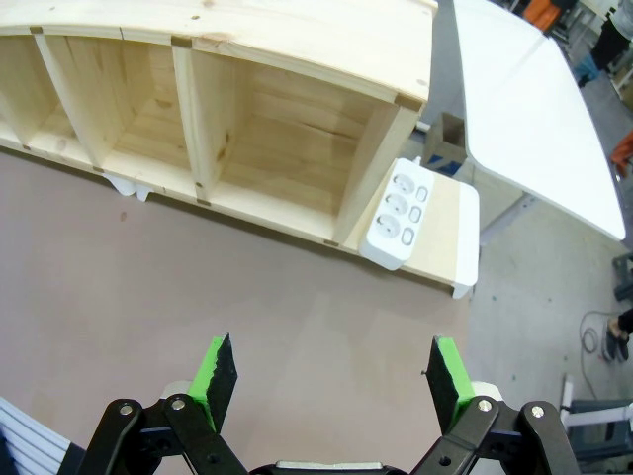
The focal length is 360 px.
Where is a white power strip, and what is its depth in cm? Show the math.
Position in the image: (388, 244)
Endpoints: (379, 203), (422, 221)
Size in pixels = sqrt((422 - 379)^2 + (221 - 203)^2) = 47 px
True size: about 6.9 cm
Depth = focal length * true size / size in pixels = 360 * 6.9 / 47 = 52.9 cm
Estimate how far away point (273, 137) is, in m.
0.549
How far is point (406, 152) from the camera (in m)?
1.991
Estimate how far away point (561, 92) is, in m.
1.059
